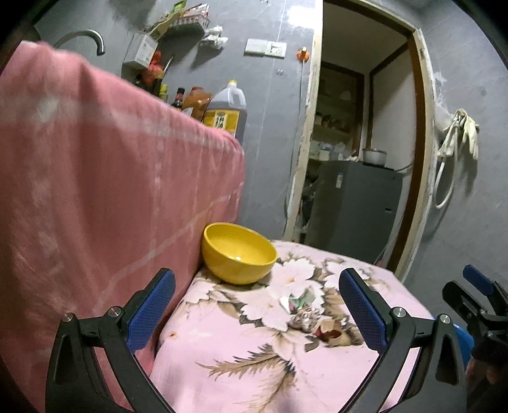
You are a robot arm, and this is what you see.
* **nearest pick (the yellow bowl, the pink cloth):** The pink cloth.
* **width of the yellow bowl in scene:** 120 millimeters.
